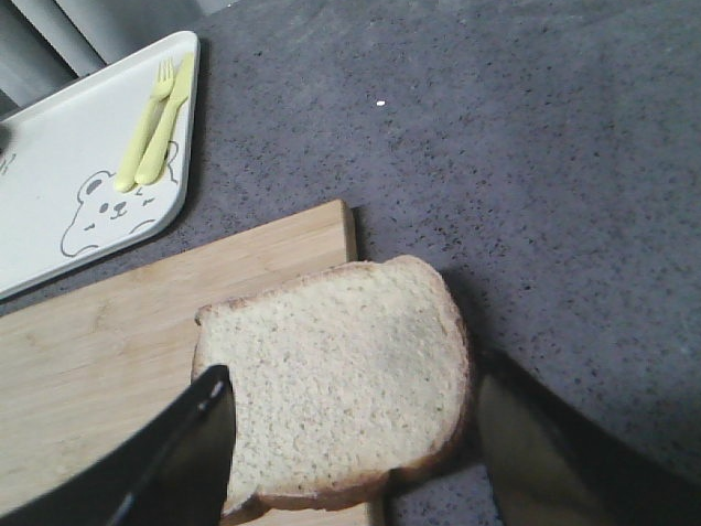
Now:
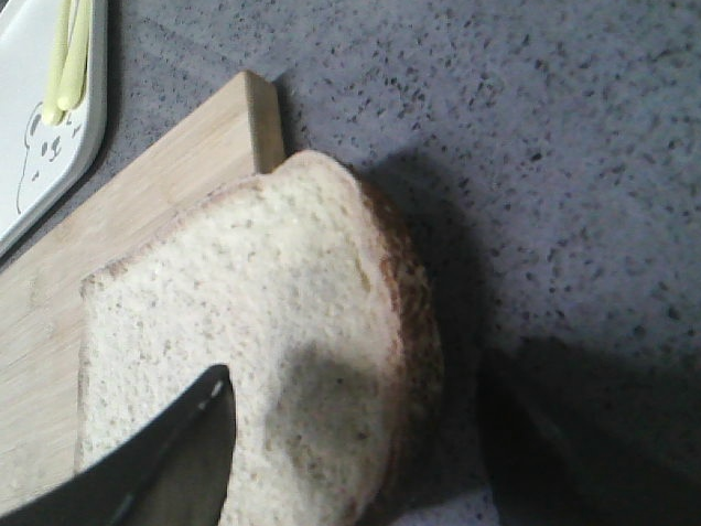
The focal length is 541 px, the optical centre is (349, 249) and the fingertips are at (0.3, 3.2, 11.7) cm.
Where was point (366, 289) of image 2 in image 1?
[445, 333]
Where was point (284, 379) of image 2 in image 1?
[387, 378]
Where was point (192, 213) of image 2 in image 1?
[315, 276]
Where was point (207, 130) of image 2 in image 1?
[305, 229]
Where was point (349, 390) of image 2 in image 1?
[432, 385]
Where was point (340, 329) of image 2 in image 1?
[427, 352]
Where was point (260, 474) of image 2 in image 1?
[367, 431]
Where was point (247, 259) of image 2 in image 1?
[359, 309]
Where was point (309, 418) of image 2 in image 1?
[404, 399]
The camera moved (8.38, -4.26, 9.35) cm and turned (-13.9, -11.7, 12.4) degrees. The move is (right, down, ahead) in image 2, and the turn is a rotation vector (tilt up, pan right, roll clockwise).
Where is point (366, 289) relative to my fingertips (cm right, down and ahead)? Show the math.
In image 1: (445, 333)
Lens distortion: small
Corrected for the turn = (445, 333) rotated by (13.9, 11.7, -12.4) degrees = (567, 166)
Disparity in x = 567 − 366 = 201 px
Pixels from centre = 567 − 349 = 218 px
Depth = (focal length × move right − pixels from centre × move ahead) / disparity = (541 × 8.38 − 218 × 9.35) / 201 = (4533.58 − 2038.3) / 201 = 2495.28 / 201 = 12.4 cm
Right of the camera = (x − centre x) × depth / focal length = (366 − 349) × 12.4 / 541 = 0.4 cm
Down from the camera = (y − centre y) × depth / focal length = (289 − 249) × 12.4 / 541 = 0.9 cm
Offset = (right, down, depth) − fingertips = (0.4, 0.9, 12.4) − (0.3, 3.2, 11.7) = (0.1, -2.3, 0.7) cm
Between the fingers? no
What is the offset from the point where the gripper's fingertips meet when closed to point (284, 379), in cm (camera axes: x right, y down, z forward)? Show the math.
In image 1: (387, 378)
Lens distortion: small
Corrected for the turn = (387, 378) rotated by (13.9, 11.7, -12.4) degrees = (512, 224)
Disparity in x = 512 − 284 = 228 px
Pixels from centre = 512 − 349 = 163 px
Depth = (focal length × move right − pixels from centre × move ahead) / disparity = (541 × 8.38 − 163 × 9.35) / 228 = (4533.58 − 1524.05) / 228 = 3009.53 / 228 = 13.2 cm
Right of the camera = (x − centre x) × depth / focal length = (284 − 349) × 13.2 / 541 = -1.6 cm
Down from the camera = (y − centre y) × depth / focal length = (379 − 249) × 13.2 / 541 = 3.2 cm
Offset = (right, down, depth) − fingertips = (-1.6, 3.2, 13.2) − (0.3, 3.2, 11.7) = (-1.9, 0.0, 1.5) cm
Between the fingers? maybe
